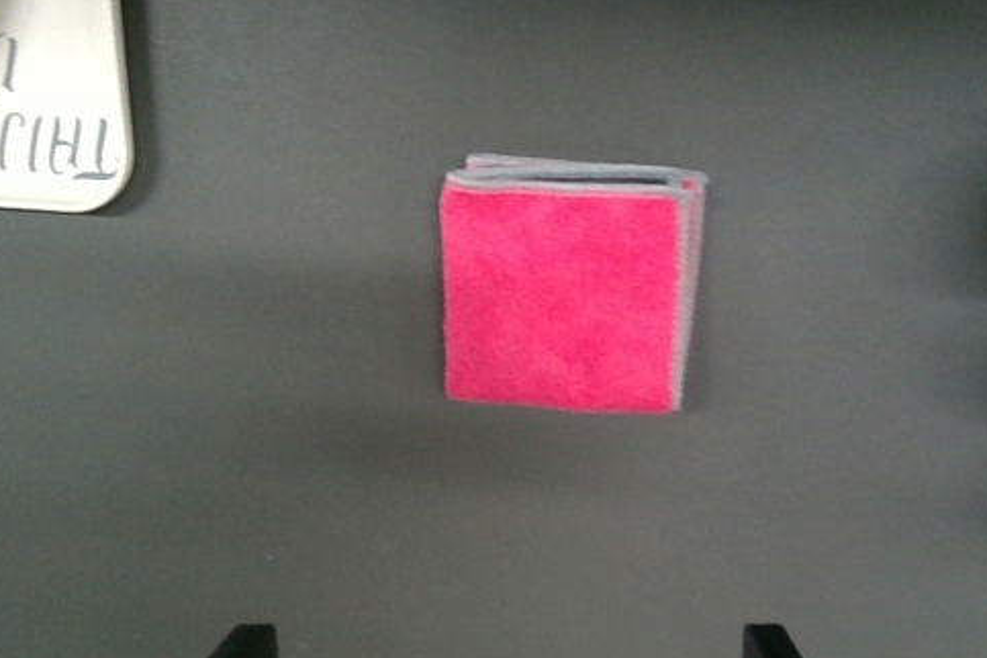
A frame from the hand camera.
the pink cloth_width: 12.3cm
